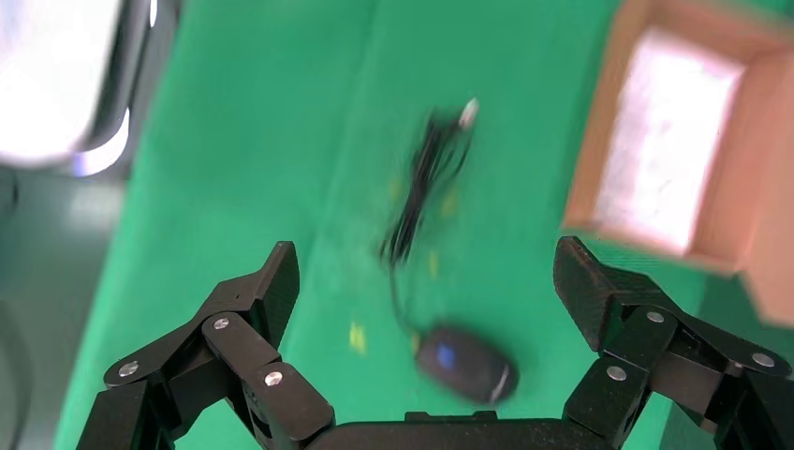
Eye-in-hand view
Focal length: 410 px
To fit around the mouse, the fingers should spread 6 cm.
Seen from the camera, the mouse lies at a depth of 38 cm.
